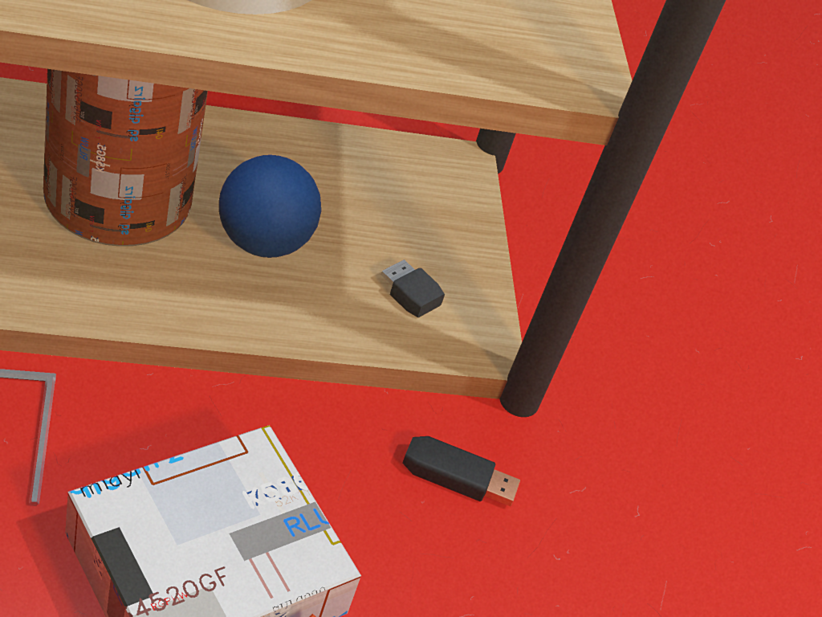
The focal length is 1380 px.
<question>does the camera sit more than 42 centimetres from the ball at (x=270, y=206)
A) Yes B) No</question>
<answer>A</answer>
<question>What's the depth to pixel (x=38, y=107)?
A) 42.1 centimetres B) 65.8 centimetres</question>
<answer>B</answer>
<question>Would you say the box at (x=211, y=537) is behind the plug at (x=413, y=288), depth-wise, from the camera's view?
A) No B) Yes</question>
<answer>A</answer>
